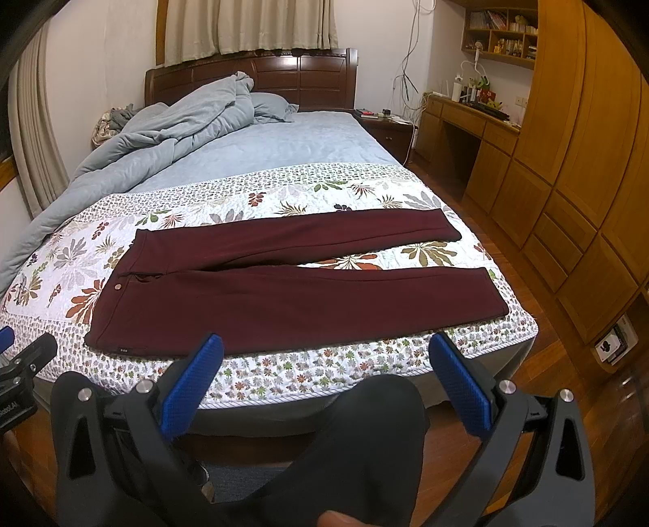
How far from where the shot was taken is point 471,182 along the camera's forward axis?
5.429 ft

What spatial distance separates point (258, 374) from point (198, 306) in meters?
0.174

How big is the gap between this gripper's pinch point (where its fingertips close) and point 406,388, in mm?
240

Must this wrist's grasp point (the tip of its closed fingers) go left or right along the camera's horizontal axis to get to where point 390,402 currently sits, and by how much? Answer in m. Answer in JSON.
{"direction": "right", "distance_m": 0.080}

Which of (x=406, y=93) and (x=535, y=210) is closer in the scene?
(x=535, y=210)

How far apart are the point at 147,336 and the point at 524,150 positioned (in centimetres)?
194.9

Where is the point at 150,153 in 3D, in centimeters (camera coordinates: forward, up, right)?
(89.6, 55.0, -85.0)

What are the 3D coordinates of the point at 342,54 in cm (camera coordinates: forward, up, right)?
(153.6, 179.2, 13.7)

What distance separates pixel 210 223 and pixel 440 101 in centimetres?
223.0

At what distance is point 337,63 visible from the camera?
158.1 centimetres

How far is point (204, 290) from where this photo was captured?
0.439 metres

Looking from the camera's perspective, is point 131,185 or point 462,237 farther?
point 131,185

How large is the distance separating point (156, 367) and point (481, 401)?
17.94 inches

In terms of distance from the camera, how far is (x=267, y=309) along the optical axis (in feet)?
1.354

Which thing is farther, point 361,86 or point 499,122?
point 361,86

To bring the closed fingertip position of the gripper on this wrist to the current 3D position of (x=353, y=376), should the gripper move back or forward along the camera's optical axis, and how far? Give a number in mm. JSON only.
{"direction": "forward", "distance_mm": 218}

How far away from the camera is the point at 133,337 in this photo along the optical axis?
1.138 ft

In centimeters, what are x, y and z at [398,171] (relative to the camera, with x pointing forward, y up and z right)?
(94.8, 39.3, 29.9)

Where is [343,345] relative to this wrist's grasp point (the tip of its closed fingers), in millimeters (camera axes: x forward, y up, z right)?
(246, -85, 26)

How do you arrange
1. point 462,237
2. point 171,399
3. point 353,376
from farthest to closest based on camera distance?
point 462,237 > point 353,376 > point 171,399

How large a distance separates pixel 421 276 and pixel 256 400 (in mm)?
382

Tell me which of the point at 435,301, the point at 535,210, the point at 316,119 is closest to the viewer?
the point at 435,301

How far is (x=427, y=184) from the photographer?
6.619ft

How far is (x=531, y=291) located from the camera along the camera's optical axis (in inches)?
46.93

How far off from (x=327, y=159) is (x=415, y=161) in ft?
5.689

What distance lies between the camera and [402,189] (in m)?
0.789

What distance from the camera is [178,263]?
0.482 m
